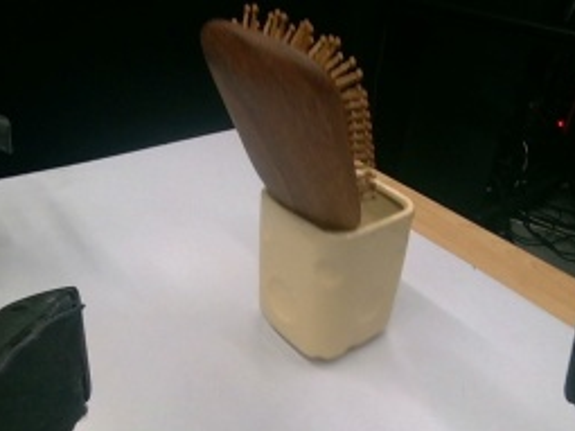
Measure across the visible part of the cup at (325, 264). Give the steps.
Actual span ≈ 9.7 cm
Edge pixels: (260, 264), (402, 264)
Span in pixels = 402 - 260 = 142 px
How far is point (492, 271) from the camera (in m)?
0.479
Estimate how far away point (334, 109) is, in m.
0.215
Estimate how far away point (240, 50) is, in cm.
21.0
